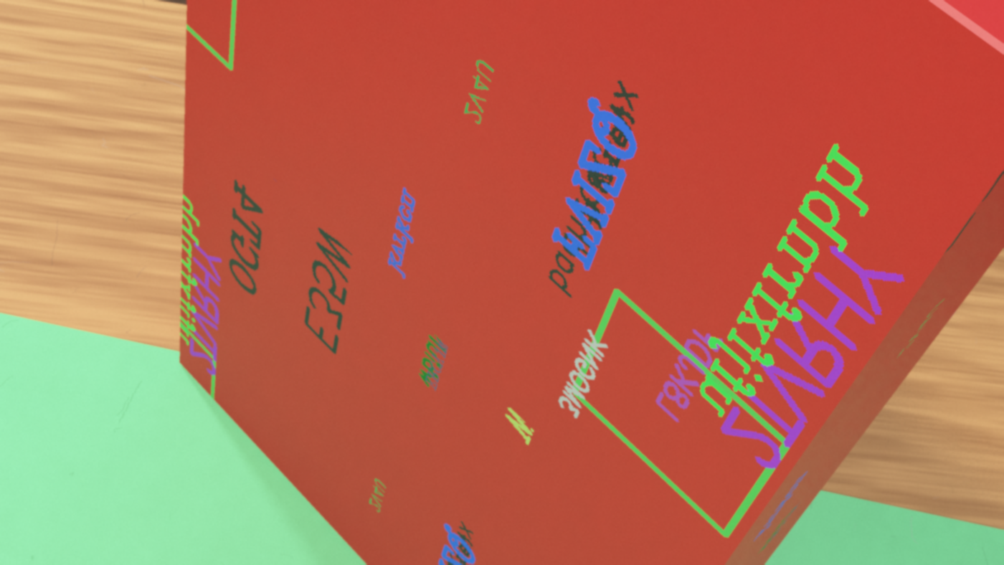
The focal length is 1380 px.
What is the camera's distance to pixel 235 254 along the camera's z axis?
38.7cm

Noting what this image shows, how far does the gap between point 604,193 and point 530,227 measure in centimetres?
2.6

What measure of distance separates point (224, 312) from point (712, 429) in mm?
189

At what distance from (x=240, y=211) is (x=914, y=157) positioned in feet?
0.699

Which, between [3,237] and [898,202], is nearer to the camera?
[898,202]

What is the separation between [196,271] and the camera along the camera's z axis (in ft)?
1.350

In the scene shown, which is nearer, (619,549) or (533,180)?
(533,180)

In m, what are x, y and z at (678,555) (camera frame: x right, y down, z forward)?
(0.038, 0.059, 0.300)

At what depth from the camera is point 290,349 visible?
0.391 meters

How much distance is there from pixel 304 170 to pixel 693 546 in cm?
12.9

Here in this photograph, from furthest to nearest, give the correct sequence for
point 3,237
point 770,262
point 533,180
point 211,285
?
1. point 3,237
2. point 211,285
3. point 533,180
4. point 770,262

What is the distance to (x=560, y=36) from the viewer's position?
24.6 centimetres

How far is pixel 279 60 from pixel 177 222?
7.53 inches

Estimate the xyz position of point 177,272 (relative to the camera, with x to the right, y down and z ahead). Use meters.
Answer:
(-0.114, -0.003, 0.483)

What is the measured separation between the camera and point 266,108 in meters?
0.334

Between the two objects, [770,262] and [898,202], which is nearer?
[898,202]

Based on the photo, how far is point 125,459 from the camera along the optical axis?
434 mm

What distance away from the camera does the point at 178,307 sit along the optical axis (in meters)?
0.474

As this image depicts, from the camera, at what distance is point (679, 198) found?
24.4 cm

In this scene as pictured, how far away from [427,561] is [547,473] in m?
0.085

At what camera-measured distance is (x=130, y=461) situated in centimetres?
43.4

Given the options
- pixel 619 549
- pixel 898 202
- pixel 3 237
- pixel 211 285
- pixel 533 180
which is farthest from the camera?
pixel 3 237

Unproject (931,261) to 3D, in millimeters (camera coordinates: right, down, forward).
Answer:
(66, -3, 210)
